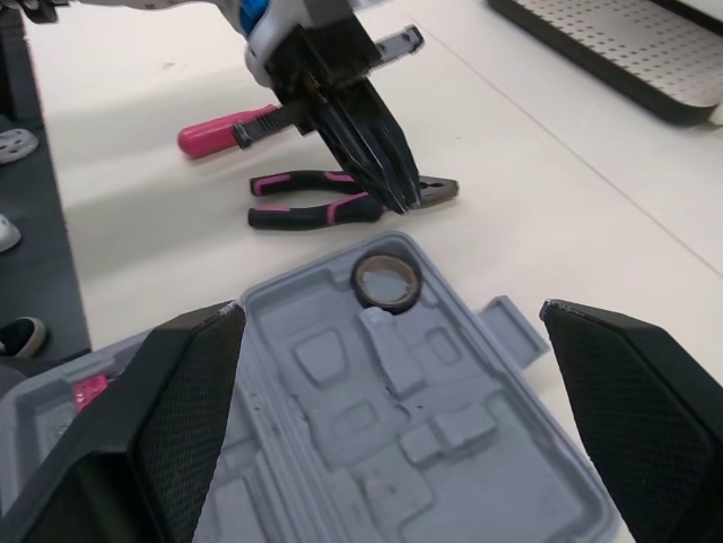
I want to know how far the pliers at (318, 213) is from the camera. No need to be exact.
Approximately 12 inches

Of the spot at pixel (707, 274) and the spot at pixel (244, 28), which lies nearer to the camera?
The spot at pixel (244, 28)

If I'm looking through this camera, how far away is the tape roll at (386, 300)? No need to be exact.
Approximately 11 inches

